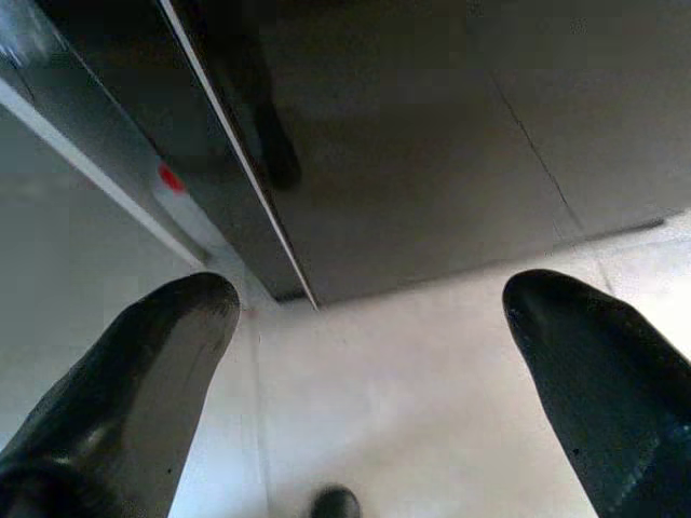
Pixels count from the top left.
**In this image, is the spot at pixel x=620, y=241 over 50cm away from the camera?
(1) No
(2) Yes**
(2)

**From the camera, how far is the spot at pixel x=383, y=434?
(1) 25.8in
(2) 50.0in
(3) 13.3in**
(1)

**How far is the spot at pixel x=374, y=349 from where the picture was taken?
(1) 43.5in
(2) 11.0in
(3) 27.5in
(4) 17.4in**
(3)

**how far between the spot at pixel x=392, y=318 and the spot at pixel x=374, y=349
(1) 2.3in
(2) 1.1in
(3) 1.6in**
(1)

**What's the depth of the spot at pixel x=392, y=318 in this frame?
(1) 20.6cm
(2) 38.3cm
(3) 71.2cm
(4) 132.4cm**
(3)

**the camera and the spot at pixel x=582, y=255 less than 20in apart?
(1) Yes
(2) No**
(2)

